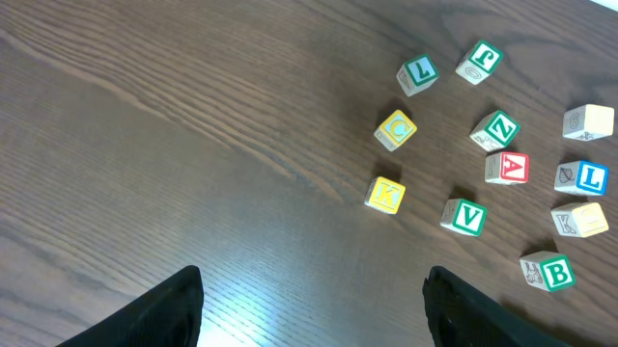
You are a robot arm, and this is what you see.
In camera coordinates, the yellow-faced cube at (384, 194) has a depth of 319 mm.
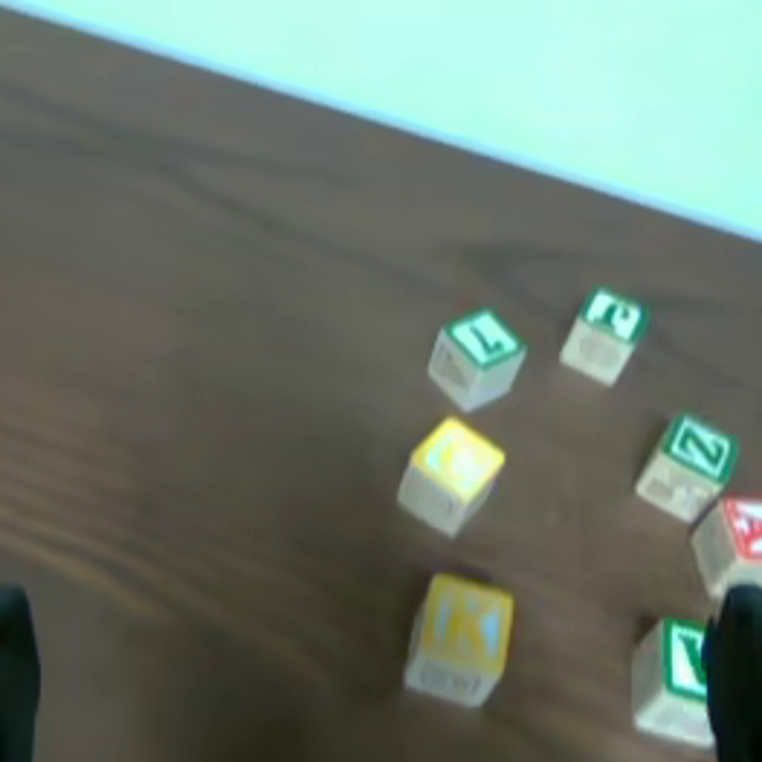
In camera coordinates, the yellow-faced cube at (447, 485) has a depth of 372 mm.
